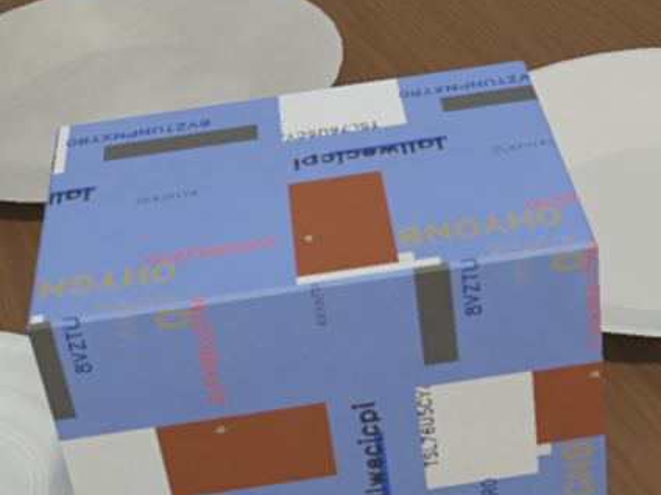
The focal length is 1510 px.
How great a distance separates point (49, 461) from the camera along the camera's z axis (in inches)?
17.94

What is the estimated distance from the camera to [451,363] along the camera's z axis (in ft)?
0.85

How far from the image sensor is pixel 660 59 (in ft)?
1.90

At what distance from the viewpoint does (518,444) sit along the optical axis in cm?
27.2

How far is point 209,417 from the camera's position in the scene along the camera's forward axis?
0.26 m

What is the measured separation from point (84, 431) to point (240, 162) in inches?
2.29

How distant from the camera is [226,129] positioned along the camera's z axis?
29.5 cm

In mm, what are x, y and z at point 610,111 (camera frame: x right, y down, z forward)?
(106, -52, 573)

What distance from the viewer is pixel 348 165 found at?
27.9 cm

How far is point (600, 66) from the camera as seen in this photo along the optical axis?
1.904ft

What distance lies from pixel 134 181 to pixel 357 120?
44mm

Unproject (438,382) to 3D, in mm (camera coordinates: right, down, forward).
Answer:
(19, 23, 263)

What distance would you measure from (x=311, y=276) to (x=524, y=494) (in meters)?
0.06

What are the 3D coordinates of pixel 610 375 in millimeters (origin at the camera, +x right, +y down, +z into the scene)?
(86, 40, 465)

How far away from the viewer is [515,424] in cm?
26.9

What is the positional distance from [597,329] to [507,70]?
66 millimetres
